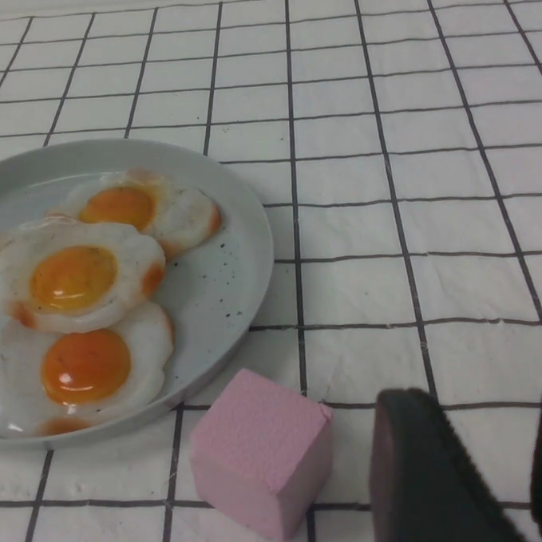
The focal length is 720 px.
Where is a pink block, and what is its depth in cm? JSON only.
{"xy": [262, 433], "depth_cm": 23.0}
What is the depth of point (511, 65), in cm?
42.6
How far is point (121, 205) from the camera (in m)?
0.361
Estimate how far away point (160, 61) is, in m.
0.489
